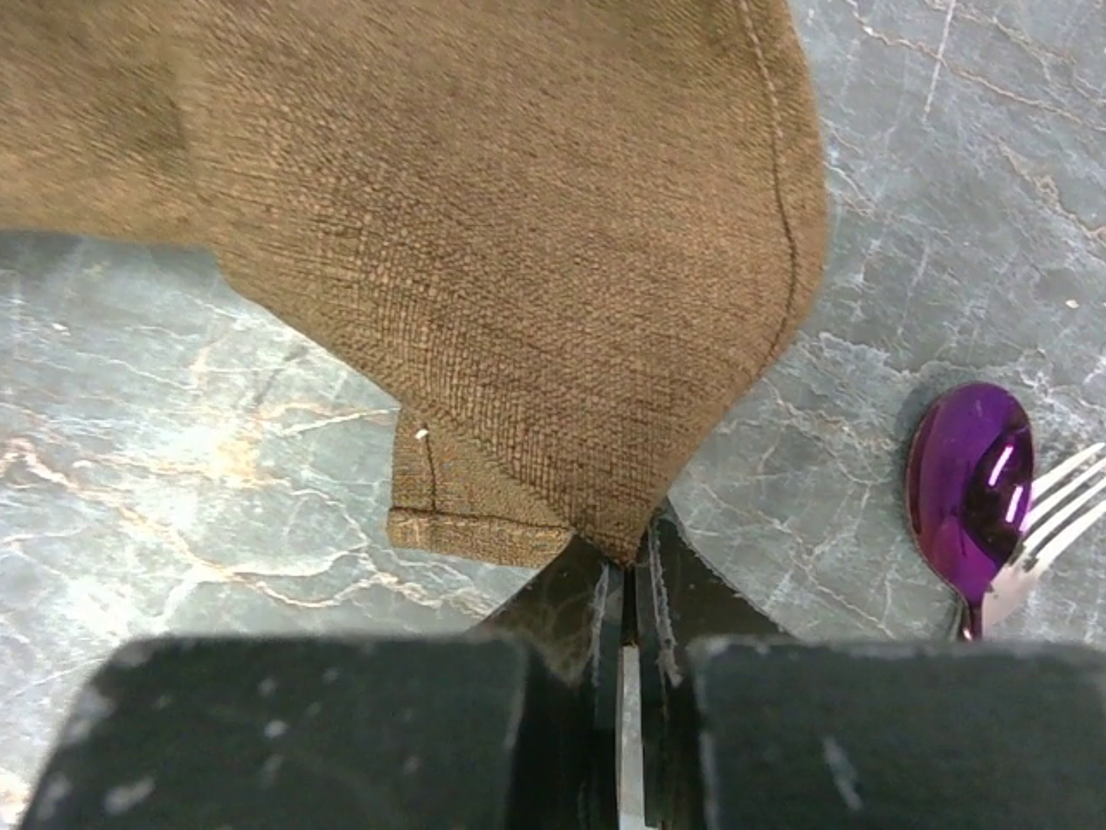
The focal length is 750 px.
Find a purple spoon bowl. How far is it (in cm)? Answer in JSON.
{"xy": [972, 466], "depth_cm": 18.9}
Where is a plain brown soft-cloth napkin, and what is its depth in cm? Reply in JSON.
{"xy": [209, 128], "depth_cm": 13.1}
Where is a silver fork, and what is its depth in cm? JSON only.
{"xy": [1055, 526], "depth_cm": 21.3}
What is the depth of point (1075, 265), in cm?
21.3
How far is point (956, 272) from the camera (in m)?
0.21
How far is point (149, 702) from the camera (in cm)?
3.3
